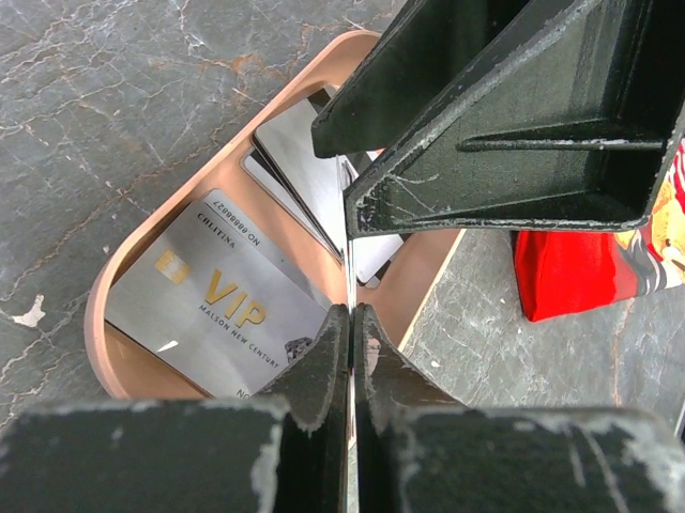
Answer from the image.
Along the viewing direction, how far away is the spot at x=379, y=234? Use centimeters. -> 12.6 cm.
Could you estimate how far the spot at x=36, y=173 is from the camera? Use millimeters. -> 162 mm.
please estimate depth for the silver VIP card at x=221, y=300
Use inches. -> 6.9 in.
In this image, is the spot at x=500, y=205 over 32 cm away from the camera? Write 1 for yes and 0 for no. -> 0
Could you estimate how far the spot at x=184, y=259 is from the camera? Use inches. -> 6.7 in.
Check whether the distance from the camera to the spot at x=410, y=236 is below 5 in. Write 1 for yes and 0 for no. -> 0
